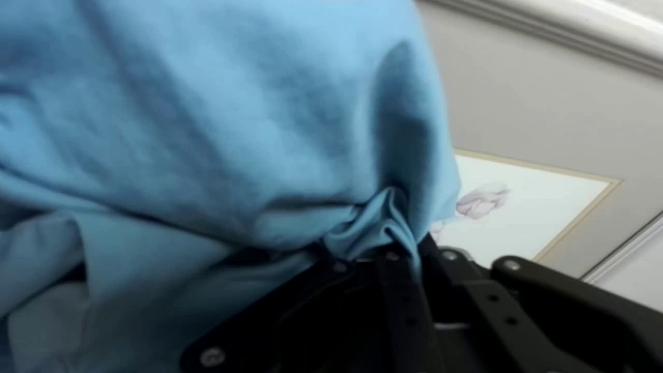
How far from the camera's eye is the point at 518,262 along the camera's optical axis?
12.1cm

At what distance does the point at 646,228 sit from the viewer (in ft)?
1.432

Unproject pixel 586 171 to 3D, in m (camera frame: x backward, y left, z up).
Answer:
(-0.347, -0.230, 0.016)

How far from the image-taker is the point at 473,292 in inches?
3.90

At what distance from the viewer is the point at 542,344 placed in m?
0.078

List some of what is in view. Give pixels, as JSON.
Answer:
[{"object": "blue cloth", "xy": [233, 130]}]

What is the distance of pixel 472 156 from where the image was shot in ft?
1.001

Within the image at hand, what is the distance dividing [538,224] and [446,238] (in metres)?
0.102

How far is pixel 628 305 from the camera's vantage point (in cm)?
10.1

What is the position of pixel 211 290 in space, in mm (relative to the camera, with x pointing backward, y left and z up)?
(-129, 42, -34)

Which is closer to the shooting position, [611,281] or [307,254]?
[307,254]

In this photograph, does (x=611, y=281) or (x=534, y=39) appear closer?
(x=534, y=39)

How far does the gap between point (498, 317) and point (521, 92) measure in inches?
8.89

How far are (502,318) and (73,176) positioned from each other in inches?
4.88

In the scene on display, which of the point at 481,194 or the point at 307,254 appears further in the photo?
the point at 481,194

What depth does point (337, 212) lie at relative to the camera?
0.132 meters

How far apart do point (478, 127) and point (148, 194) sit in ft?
0.790

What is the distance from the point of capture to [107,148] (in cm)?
11.3
